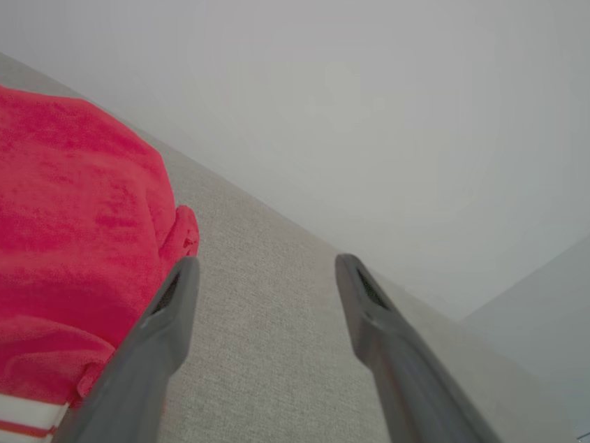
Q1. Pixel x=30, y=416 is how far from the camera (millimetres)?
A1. 152

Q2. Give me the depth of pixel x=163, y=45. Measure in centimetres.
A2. 43.1

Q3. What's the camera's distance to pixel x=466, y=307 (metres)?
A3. 0.816

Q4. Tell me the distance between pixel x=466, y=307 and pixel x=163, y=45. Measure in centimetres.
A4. 80.5

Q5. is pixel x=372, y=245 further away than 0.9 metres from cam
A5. no

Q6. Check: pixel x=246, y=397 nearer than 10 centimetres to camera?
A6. no

